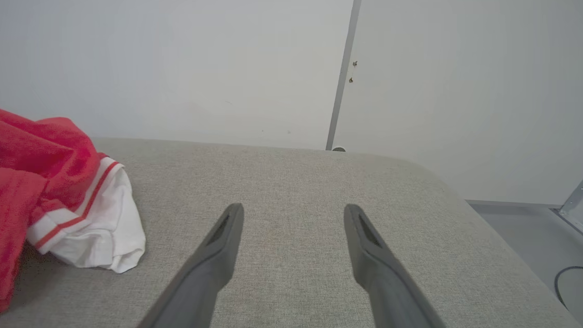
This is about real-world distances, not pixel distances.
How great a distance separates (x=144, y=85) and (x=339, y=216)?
0.499 meters

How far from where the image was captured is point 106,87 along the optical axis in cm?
53.3

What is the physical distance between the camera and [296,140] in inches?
25.23

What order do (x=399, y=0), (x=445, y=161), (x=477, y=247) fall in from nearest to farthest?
(x=477, y=247)
(x=399, y=0)
(x=445, y=161)

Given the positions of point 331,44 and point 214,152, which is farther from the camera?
point 331,44

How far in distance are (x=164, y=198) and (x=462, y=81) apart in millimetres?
705

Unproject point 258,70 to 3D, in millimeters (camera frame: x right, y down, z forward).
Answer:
(-69, -198, 547)

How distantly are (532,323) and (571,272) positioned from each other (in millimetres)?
896

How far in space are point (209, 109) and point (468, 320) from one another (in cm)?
56.1

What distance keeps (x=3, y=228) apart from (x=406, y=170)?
45.6 centimetres

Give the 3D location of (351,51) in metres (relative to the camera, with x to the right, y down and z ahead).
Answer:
(0.134, -0.251, 0.576)

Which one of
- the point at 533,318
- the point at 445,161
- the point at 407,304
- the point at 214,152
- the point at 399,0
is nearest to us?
the point at 407,304

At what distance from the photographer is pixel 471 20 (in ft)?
1.827

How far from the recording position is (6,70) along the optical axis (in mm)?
487

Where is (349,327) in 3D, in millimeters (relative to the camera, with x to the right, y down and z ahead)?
(42, 120, 185)

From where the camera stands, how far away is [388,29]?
55.7 centimetres

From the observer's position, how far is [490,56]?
0.599 metres

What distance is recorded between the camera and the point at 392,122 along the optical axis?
68.0 centimetres

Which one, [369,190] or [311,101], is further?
[311,101]

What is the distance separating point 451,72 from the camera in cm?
61.7

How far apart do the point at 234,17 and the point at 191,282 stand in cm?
53.0

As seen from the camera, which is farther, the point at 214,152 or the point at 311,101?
the point at 311,101

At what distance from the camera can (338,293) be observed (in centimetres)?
20.6
